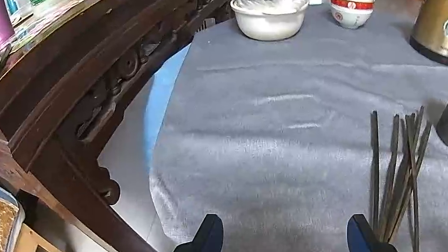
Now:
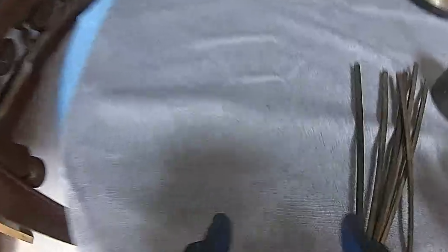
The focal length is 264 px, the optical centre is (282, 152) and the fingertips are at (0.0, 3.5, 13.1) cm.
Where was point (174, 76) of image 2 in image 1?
[237, 122]
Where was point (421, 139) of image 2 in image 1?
[425, 163]
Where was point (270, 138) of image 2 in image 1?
[310, 166]
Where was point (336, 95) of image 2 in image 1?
[360, 136]
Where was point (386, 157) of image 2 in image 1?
[397, 177]
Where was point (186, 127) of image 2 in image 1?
[248, 157]
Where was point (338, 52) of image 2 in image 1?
[361, 104]
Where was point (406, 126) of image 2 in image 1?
[412, 153]
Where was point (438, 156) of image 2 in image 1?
[442, 176]
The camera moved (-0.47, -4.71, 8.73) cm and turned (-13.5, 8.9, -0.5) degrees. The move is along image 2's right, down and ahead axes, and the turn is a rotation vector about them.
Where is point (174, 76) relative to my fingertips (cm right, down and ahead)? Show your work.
Match in image 1: (237, 122)
Lens distortion: too large to triangulate
Estimated depth ≈ 24.7 cm
Right of the camera ≈ -11.1 cm
Down from the camera ≈ -7.8 cm
From the fingertips = (right, down, depth) − fingertips = (-11.1, -7.8, 24.7) − (0.0, 3.5, 13.1) = (-11.1, -11.3, 11.6) cm
If I closed now, would that point be between the fingertips? no
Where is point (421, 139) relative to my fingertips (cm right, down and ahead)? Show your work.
Match in image 1: (425, 163)
Lens distortion: too large to triangulate
Estimated depth ≈ 25.6 cm
Right of the camera ≈ 14.9 cm
Down from the camera ≈ -1.4 cm
From the fingertips = (right, down, depth) − fingertips = (14.9, -1.4, 25.6) − (0.0, 3.5, 13.1) = (14.9, -4.9, 12.5) cm
If I closed now, would that point be between the fingertips? no
